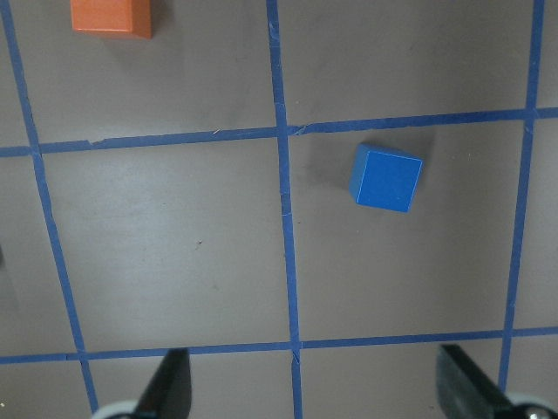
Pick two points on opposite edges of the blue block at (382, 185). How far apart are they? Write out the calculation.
True size ≈ 5.2 cm
Edge pixels: (378, 207), (391, 149)
Apparent size = √((391 − 378)² + (207 − 149)²) = 59 px
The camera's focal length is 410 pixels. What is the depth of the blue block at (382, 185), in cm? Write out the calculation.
Depth = focal length × true size / apparent size = 410 × 5.2 / 59 = 36.1 cm
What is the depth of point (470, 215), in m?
0.411
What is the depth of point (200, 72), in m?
0.378
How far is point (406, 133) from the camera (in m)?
0.390
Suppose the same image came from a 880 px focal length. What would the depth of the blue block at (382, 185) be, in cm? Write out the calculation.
Depth = focal length × true size / apparent size = 880 × 5.2 / 59 = 77.6 cm
